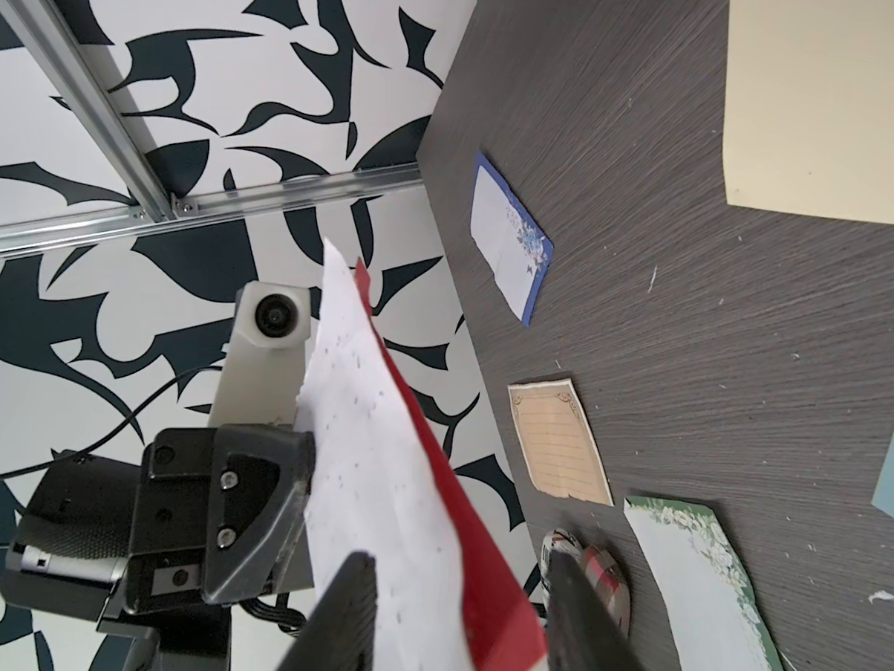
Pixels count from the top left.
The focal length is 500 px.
**Is the white sheet at <375, 459> right of the gripper or left of it?
Options: left | right**
left

**What's the approach distance from the fingertips to the white sheet at <375, 459>?
Options: 0.039 m | 0.083 m**
0.039 m

**distance left right from fingers to the red sheet at <437, 497> in m?**
Left: 0.008 m

**Along the tool's pointing axis, how far past the tip is the red sheet at <437, 497> in m?**
0.018 m

